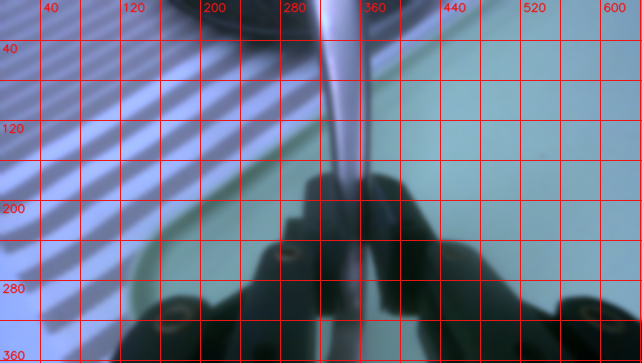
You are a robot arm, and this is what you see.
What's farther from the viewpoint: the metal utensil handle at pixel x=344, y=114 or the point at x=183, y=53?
point at x=183, y=53
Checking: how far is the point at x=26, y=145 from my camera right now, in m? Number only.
0.180
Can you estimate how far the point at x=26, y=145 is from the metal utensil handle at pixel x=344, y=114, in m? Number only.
0.189
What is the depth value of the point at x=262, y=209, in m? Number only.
0.171
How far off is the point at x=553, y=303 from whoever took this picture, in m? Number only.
0.164
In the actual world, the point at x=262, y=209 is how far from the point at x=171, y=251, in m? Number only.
0.049
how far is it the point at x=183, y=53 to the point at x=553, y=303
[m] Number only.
0.246
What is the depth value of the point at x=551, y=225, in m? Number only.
0.174
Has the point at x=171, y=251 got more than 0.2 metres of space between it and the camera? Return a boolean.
false
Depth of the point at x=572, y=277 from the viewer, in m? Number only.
0.167
